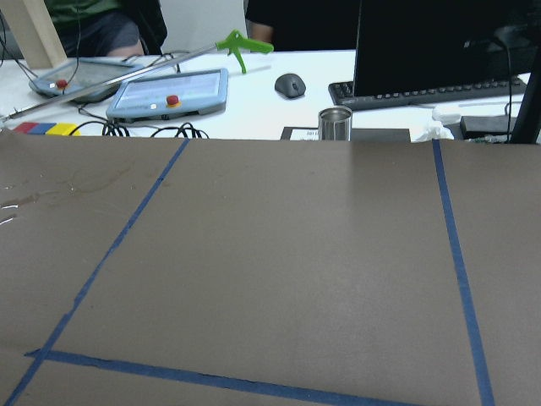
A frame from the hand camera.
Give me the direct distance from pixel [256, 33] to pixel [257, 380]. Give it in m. 1.315 meters
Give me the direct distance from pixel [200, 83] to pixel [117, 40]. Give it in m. 0.668 meters
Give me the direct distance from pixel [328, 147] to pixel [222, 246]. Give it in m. 0.247 meters
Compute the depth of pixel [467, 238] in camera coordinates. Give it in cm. 44.1 centimeters
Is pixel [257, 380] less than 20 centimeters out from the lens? no
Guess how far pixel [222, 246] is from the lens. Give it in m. 0.464 meters
